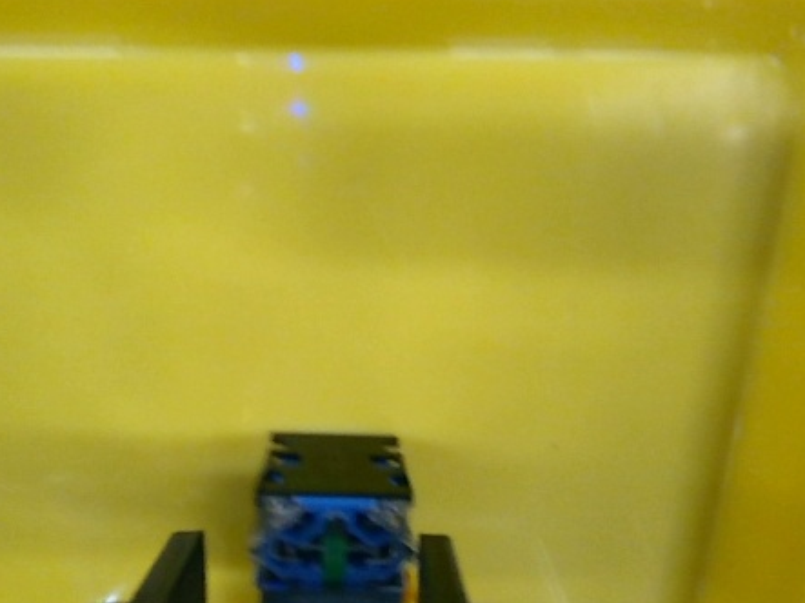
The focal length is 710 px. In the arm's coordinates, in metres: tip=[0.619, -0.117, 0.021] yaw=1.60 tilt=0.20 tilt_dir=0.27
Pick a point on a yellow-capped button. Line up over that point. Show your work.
Yellow-capped button: at (329, 554)
Going straight down, the gripper lands at: (314, 572)
Error right in the image ≈ 0.004 m
Error up in the image ≈ 0.009 m
Image right, in the arm's axes = (cos(yaw), sin(yaw)) = (cos(1.60), sin(1.60)) = (-0.029, 1.000)
Image up, in the arm's axes = (-sin(yaw), cos(yaw)) = (-1.000, -0.029)
Move = error right × image right + error up × image up = 0.004 × (-0.029, 1.000) + 0.009 × (-1.000, -0.029) = (-0.009, 0.004) m
New position = tip + move = (0.619, -0.117) + (-0.009, 0.004) = (0.610, -0.113) m
Distance to move = √((-0.009)² + 0.004²) = 0.010 m
Lined up already (within 0.02 m)? 0.010 < 0.02, so yes
